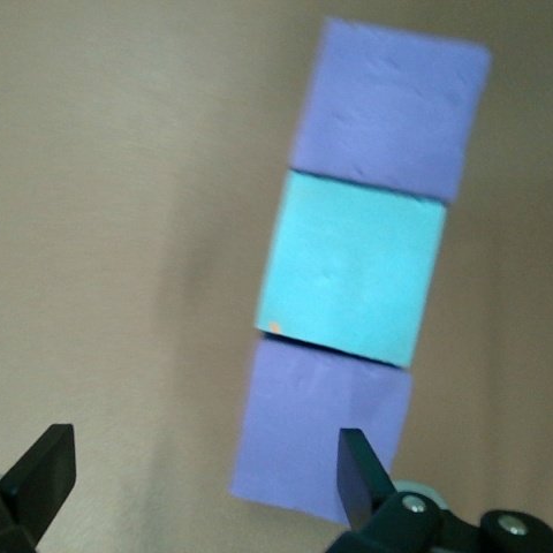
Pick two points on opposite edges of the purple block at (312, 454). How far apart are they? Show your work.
Actual size ≈ 6.0 cm
Endpoints: (299, 510), (338, 354)
Apparent size = √((338 − 299)² + (510 − 354)²) = 161 px
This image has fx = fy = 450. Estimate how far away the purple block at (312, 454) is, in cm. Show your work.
Depth = focal length × actual size / apparent size = 450 × 6.0 / 161 = 16.8 cm
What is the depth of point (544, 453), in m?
0.225
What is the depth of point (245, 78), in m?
0.224
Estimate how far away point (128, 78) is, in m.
0.224
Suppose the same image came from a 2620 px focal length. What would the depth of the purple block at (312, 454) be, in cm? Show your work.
Depth = focal length × actual size / apparent size = 2620 × 6.0 / 161 = 97.6 cm
